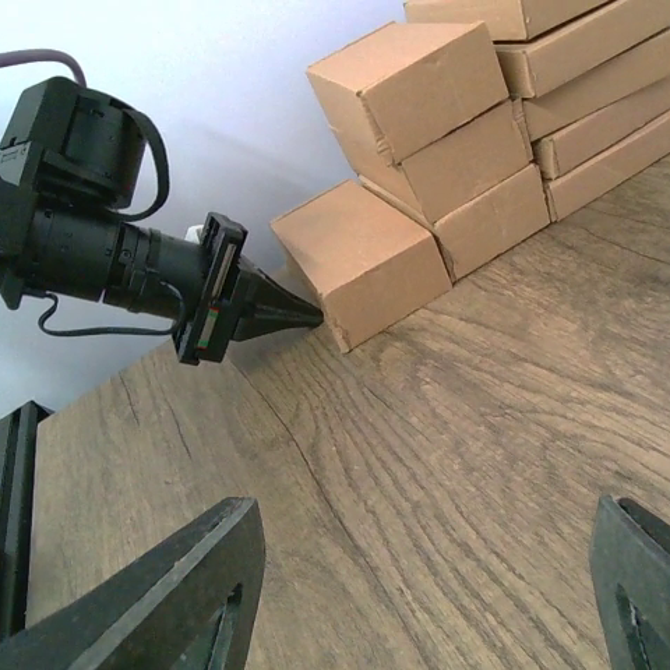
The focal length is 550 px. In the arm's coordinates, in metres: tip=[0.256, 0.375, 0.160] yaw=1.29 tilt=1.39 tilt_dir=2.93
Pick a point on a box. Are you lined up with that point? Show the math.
Box: at (406, 84)
Spot straight below the gripper: below the image
Error right in the image ≈ -0.006 m
Error up in the image ≈ 0.309 m
Image right, in the arm's axes = (cos(yaw), sin(yaw)) = (cos(1.29), sin(1.29)) = (0.277, 0.961)
Image up, in the arm's axes = (-sin(yaw), cos(yaw)) = (-0.961, 0.277)
Move = error right × image right + error up × image up = -0.006 × (0.277, 0.961) + 0.309 × (-0.961, 0.277) = (-0.299, 0.080) m
Goal = tip + move = (0.256, 0.375) + (-0.299, 0.080) = (-0.043, 0.455) m
Distance to move = √((-0.299)² + 0.080²) = 0.310 m
Lined up (within 0.02 m)? 0.310 ≥ 0.02, so no
